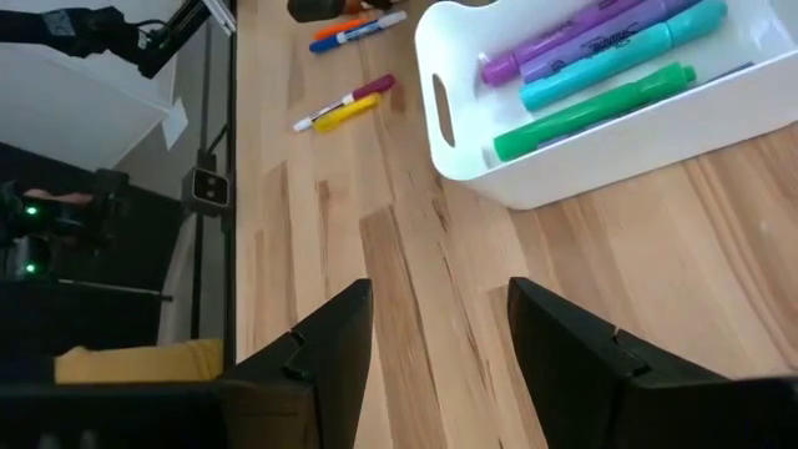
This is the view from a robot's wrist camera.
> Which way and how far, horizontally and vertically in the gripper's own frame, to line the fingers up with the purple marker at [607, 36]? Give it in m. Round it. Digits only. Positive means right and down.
(+0.12, -0.08)
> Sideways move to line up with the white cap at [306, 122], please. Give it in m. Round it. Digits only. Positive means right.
-0.12
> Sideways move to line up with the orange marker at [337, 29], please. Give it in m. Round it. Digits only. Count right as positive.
-0.09
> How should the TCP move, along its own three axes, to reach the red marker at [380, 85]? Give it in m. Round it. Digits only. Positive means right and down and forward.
(-0.04, -0.04, +0.31)
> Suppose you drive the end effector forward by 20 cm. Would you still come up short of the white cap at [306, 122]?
yes
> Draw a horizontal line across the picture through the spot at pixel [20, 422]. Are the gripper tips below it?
no
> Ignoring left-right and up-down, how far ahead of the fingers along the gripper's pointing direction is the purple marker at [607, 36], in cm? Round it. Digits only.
19
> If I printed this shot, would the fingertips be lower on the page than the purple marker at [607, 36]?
yes
